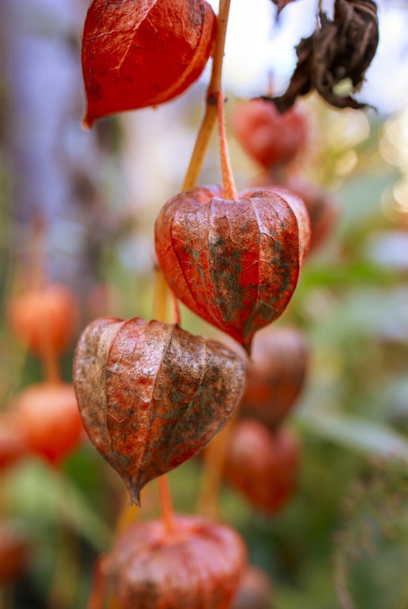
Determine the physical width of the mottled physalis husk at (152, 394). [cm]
4.7 centimeters
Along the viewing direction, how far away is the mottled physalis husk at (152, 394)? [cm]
20.4 centimeters
